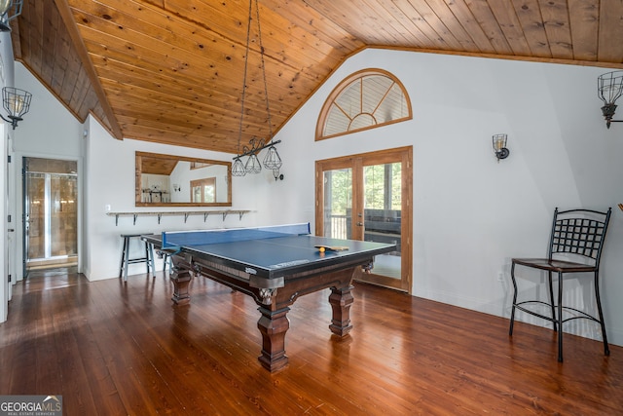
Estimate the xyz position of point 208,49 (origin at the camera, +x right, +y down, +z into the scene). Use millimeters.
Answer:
(-1351, -2088, 3875)

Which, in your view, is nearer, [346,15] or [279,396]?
[279,396]

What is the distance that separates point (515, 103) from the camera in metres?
3.12

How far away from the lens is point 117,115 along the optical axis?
449 centimetres

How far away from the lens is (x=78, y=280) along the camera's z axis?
4.81 metres

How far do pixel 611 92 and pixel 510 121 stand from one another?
77cm

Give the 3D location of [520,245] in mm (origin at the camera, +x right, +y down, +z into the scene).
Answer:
(2214, 403, 3123)

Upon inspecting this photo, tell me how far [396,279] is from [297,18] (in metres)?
3.78

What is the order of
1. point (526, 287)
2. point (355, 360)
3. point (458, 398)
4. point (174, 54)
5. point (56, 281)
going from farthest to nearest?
1. point (56, 281)
2. point (174, 54)
3. point (526, 287)
4. point (355, 360)
5. point (458, 398)

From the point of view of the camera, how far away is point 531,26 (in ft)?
8.00

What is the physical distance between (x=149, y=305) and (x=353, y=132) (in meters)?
3.77

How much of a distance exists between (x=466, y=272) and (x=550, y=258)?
0.86 m

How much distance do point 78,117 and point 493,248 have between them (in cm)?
699

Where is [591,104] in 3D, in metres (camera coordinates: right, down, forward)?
(2.56, -0.94, 2.70)

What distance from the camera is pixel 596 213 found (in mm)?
2686

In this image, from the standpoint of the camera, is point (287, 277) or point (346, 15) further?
point (346, 15)

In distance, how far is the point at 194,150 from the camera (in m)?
5.85

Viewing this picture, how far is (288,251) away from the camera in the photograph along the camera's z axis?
255 cm

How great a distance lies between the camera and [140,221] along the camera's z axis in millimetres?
5238

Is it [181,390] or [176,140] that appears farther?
[176,140]

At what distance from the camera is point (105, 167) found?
4.87 meters

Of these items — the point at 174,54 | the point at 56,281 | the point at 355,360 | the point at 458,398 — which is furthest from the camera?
the point at 56,281

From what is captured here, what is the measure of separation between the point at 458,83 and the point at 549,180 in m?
1.50
